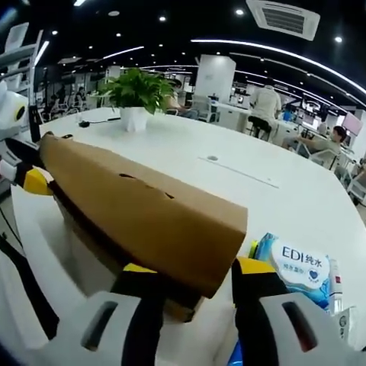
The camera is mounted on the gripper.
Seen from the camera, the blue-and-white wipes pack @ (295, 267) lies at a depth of 14.7 centimeters.
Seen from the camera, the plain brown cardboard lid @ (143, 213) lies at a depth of 9.2 centimeters.
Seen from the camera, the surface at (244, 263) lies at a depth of 8.9 centimeters.
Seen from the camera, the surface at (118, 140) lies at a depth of 62.8 centimeters.
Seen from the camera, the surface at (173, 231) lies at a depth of 8.5 centimeters.
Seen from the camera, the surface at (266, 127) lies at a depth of 226.1 centimeters.
